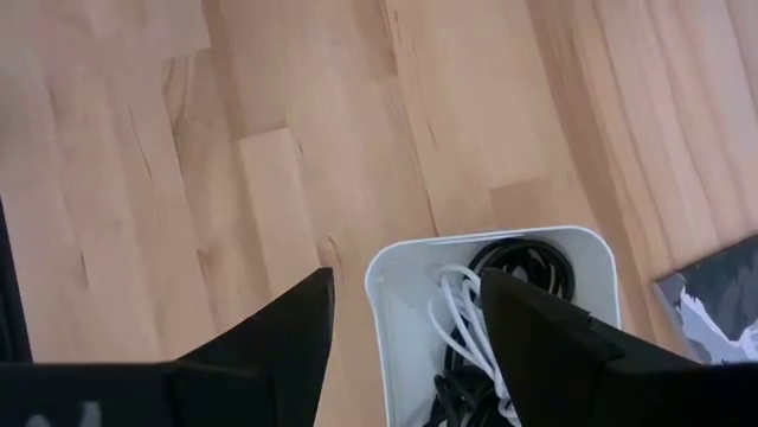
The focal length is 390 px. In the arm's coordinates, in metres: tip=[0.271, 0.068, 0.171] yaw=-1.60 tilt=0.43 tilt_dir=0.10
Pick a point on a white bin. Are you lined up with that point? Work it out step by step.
White bin: at (400, 286)
Spot straight below the gripper: (403, 256)
Offset right in the picture ≈ -0.002 m
Offset up in the picture ≈ -0.022 m
Picture right, in the arm's axes = (cos(yaw), sin(yaw)) = (cos(-1.60), sin(-1.60)) = (-0.029, -1.000)
Picture up, in the arm's axes = (-sin(yaw), cos(yaw)) = (1.000, -0.029)
Move = offset right · picture right + offset up · picture up = -0.002 · (-0.029, -1.000) + (-0.022) · (1.000, -0.029) = (-0.022, 0.003) m
Target = tip + move = (0.271, 0.068) + (-0.022, 0.003) = (0.249, 0.071) m
Distance to move = √((-0.022)² + 0.003²) = 0.022 m
Lined up (within 0.02 m)? 0.022 ≥ 0.02, so no
